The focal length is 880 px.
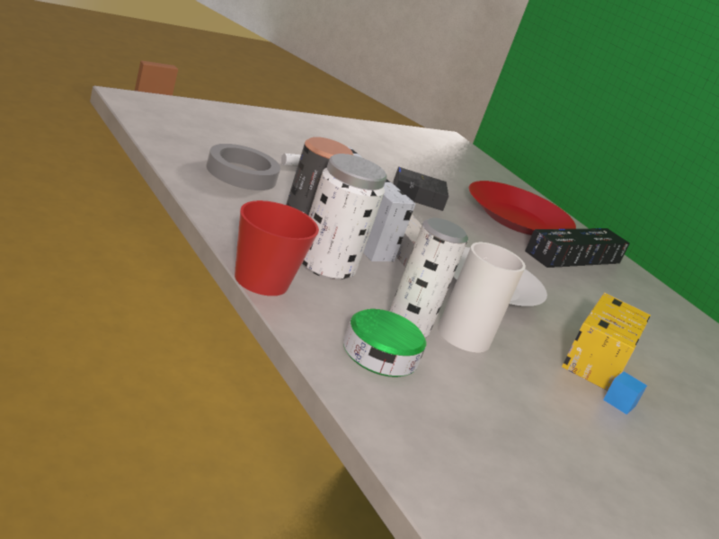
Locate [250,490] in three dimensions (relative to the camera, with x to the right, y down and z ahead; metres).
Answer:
(-0.256, 0.520, 2.064)

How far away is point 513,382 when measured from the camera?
0.988 metres

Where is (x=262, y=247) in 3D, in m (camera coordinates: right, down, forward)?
(-0.104, -0.024, 0.947)

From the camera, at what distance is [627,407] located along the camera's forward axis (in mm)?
1001

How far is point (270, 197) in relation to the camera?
1234 millimetres

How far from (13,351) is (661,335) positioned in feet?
5.426

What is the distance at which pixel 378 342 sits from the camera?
0.900 m

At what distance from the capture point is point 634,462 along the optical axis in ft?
3.015

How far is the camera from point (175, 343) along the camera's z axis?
98.34 inches

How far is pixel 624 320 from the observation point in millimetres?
1074

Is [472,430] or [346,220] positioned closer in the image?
[472,430]

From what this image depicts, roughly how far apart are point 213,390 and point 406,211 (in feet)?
4.486

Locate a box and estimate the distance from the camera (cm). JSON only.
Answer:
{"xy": [606, 341], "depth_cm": 102.2}

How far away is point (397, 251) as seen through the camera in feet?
3.825

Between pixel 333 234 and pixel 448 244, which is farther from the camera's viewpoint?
pixel 333 234

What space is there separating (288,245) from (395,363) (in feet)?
0.564

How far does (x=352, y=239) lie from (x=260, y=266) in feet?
0.438

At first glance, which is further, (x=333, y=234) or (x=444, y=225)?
(x=333, y=234)
